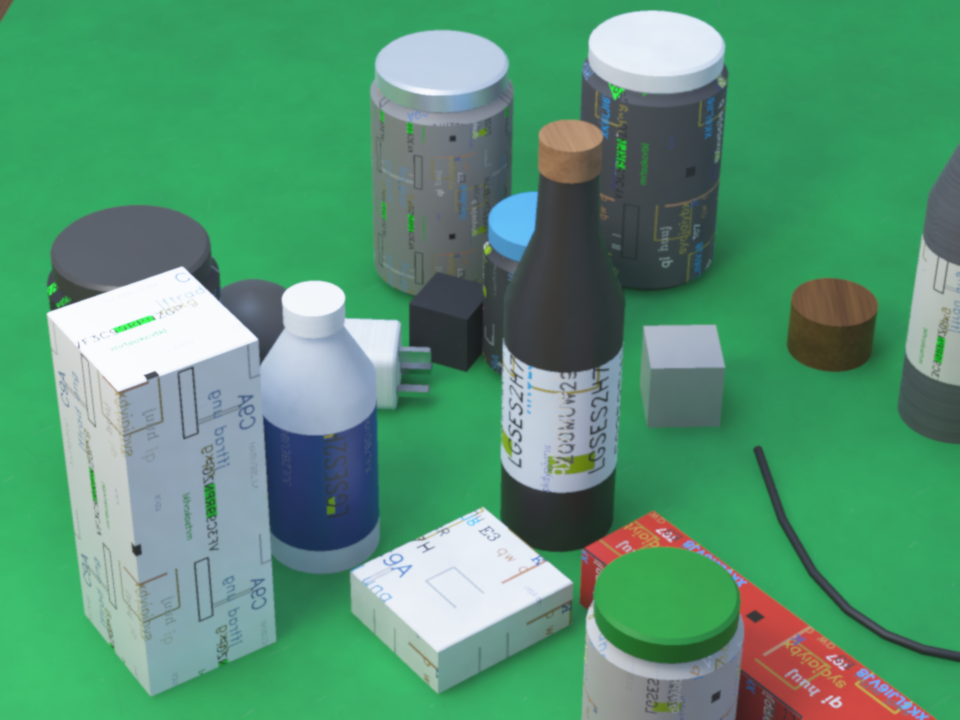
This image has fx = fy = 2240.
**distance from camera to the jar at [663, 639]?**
97.0 centimeters

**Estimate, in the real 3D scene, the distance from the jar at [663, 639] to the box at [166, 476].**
23.4 centimeters

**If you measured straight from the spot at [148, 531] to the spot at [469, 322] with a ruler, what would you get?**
31.0 centimeters

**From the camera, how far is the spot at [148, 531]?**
101.8 centimeters

